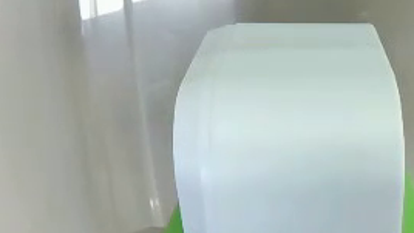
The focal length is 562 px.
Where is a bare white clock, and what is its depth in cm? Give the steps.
Position in the image: (287, 189)
Opposite edges: (180, 203), (402, 203)
Span in pixels = 402 − 180 = 222 px
Actual span ≈ 4.3 cm
Distance = focal length × actual span / span in pixels = 562 × 4.3 / 222 = 10.9 cm
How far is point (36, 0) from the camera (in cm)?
18.1
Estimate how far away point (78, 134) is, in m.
0.21
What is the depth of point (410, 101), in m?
0.20
